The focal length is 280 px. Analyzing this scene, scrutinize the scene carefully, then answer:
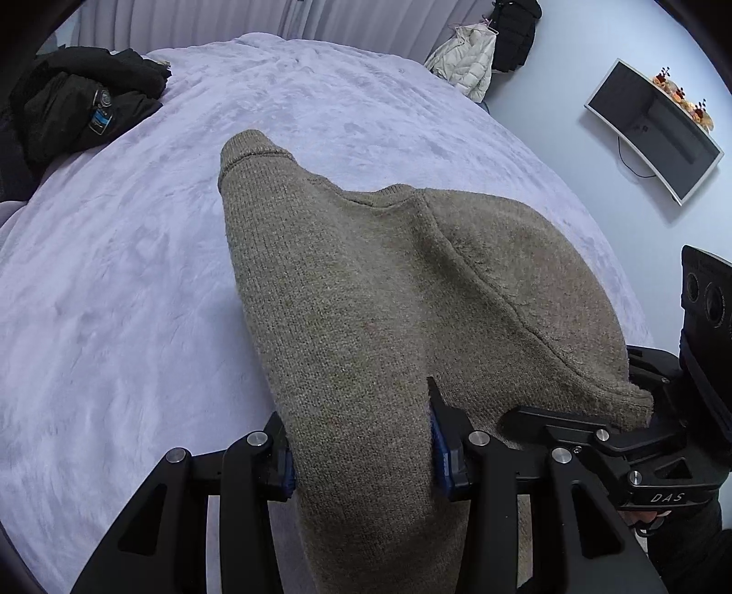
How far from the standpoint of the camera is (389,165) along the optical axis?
1.287ft

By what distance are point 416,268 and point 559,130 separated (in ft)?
5.77

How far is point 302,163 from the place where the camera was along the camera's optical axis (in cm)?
33.8

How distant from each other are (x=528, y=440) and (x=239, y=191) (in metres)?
0.18

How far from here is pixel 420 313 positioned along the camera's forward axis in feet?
0.48

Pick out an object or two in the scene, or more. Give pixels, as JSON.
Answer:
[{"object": "olive-brown knitted sweater", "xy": [389, 293]}, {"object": "monitor", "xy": [654, 133]}, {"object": "white jacket", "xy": [467, 60]}, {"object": "lavender bed cover", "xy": [115, 283]}]

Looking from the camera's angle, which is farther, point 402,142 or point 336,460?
point 402,142

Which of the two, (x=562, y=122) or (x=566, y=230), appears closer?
(x=566, y=230)

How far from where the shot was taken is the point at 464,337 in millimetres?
141

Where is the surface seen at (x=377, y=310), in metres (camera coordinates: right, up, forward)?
(0.004, 0.000, 0.107)

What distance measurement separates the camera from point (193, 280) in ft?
0.72

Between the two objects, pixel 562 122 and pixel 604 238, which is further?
pixel 562 122

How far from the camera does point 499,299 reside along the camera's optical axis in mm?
146

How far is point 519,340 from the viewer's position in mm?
138

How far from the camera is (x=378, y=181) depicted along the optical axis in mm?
367

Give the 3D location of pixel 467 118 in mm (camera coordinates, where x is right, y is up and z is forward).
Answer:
(301, 579, 663)

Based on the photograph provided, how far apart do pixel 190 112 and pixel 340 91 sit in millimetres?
353

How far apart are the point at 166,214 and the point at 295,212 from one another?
243mm
